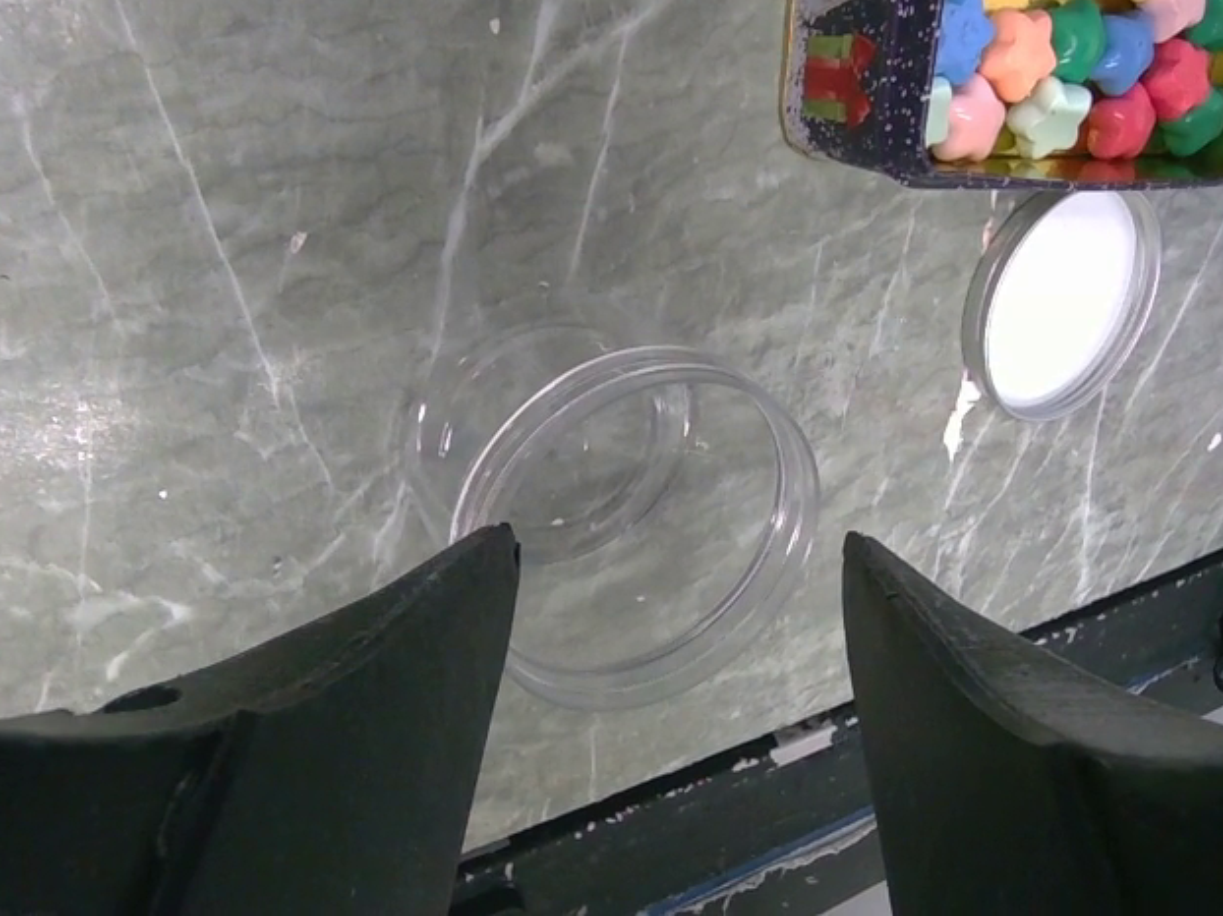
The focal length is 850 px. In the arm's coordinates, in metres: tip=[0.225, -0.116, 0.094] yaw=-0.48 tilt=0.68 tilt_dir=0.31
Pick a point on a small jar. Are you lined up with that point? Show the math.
Small jar: at (600, 439)
Spot straight below the gripper: (521, 393)
Gap right in the image ≈ 0.021 m
Gap up in the image ≈ -0.017 m
Image right, in the arm's axes = (cos(yaw), sin(yaw)) = (cos(-0.48), sin(-0.48)) = (0.887, -0.462)
Image up, in the arm's axes = (-sin(yaw), cos(yaw)) = (0.462, 0.887)
Move = gap right * image right + gap up * image up = 0.021 * (0.887, -0.462) + (-0.017) * (0.462, 0.887) = (0.011, -0.025) m
New position = tip + move = (0.225, -0.116) + (0.011, -0.025) = (0.236, -0.141) m
Length of the move = sqrt(0.011^2 + (-0.025)^2) = 0.027 m
Lined up (within 0.02 m)? 0.027 >= 0.02, so no
